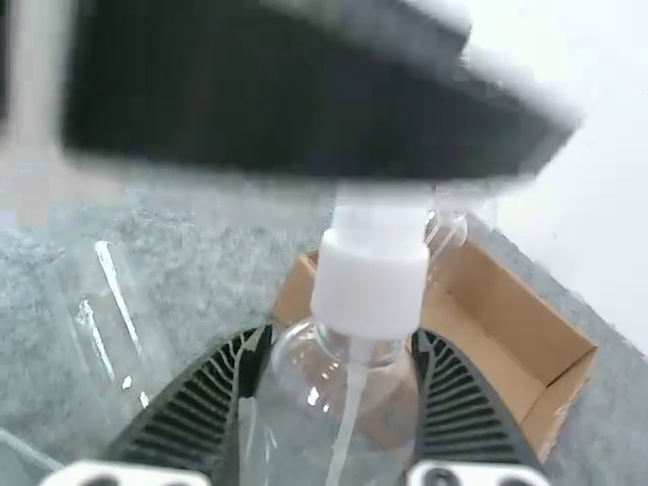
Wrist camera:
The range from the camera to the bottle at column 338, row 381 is eleven centimetres.
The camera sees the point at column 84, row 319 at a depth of twenty-four centimetres.
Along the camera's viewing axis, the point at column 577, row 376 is twenty-nine centimetres out.
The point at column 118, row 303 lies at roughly twenty-five centimetres from the camera.
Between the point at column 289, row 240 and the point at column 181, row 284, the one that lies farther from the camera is the point at column 289, row 240.
